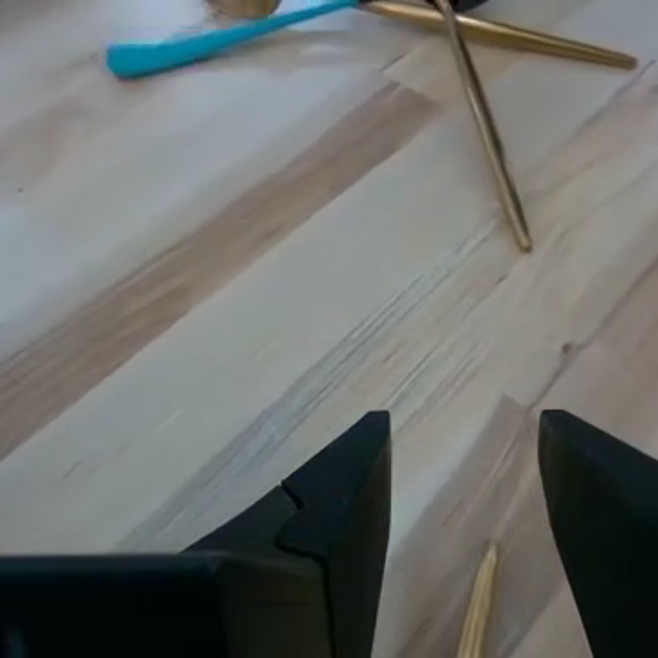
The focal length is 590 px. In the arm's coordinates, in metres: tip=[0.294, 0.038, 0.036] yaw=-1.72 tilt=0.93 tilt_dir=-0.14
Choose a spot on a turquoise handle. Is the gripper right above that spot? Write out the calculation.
Turquoise handle: pixel (216, 37)
Going straight down, the gripper lands at: (456, 514)
Offset right in the picture ~ -0.097 m
Offset up in the picture ~ 0.207 m
Picture right, in the arm's axes = (cos(yaw), sin(yaw)) = (cos(-1.72), sin(-1.72)) = (-0.149, -0.989)
Picture up, in the arm's axes = (-sin(yaw), cos(yaw)) = (0.989, -0.149)
Move = offset right * picture right + offset up * picture up = -0.097 * (-0.149, -0.989) + 0.207 * (0.989, -0.149) = (0.219, 0.065) m
Goal = tip + move = (0.294, 0.038) + (0.219, 0.065) = (0.513, 0.103) m
Distance to move = sqrt(0.219**2 + 0.065**2) = 0.228 m
Lined up (within 0.02 m)? 0.228 >= 0.02, so no
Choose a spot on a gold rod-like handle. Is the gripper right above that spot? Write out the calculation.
Gold rod-like handle: pixel (485, 128)
Going straight down, the gripper lands at: (456, 514)
Offset right in the picture ~ 0.016 m
Offset up in the picture ~ 0.146 m
Picture right, in the arm's axes = (cos(yaw), sin(yaw)) = (cos(-1.72), sin(-1.72)) = (-0.149, -0.989)
Picture up, in the arm's axes = (-sin(yaw), cos(yaw)) = (0.989, -0.149)
Move = offset right * picture right + offset up * picture up = 0.016 * (-0.149, -0.989) + 0.146 * (0.989, -0.149) = (0.142, -0.038) m
Goal = tip + move = (0.294, 0.038) + (0.142, -0.038) = (0.436, 0.000) m
Distance to move = sqrt(0.142**2 + (-0.038)**2) = 0.147 m
Lined up (within 0.02 m)? 0.147 >= 0.02, so no
